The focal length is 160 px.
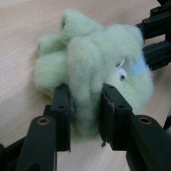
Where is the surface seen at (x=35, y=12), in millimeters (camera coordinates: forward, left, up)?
(142, 47, 69)

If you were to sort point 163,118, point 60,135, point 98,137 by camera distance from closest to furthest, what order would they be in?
point 60,135 → point 98,137 → point 163,118

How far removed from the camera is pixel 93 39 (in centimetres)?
9.4

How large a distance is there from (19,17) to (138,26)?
0.117 meters

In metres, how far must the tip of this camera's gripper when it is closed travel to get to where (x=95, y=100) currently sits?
0.023

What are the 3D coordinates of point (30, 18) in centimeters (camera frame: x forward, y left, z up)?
(13.6, 5.0, 6.1)

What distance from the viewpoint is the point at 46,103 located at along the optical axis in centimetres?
11.4

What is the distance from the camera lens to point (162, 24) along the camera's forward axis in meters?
0.165

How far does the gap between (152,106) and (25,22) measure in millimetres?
161

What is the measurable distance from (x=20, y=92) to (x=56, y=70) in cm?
3.5

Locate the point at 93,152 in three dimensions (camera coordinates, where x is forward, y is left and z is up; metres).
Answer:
(0.120, -0.005, -0.052)

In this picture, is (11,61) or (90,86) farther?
(11,61)

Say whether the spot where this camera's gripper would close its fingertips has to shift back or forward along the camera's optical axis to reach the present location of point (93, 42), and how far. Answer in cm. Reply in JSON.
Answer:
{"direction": "back", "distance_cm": 2.7}

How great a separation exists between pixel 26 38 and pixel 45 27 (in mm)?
25

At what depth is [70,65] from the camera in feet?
0.278

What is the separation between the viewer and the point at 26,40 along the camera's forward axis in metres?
0.125

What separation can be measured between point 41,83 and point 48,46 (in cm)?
2.9

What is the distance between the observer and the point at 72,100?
0.285ft

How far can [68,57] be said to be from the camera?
86 mm

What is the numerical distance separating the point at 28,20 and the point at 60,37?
55 mm

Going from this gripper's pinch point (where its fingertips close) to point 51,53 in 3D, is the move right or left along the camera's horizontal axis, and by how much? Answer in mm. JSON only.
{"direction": "left", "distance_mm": 23}

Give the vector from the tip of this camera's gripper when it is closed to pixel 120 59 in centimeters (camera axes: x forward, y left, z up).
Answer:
(0.1, -2.6, 2.6)

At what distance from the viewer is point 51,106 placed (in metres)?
0.071

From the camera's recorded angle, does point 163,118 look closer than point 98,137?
No

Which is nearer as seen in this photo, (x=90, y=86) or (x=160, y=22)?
(x=90, y=86)

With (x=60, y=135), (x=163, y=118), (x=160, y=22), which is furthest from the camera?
(x=163, y=118)

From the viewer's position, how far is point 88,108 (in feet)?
0.293
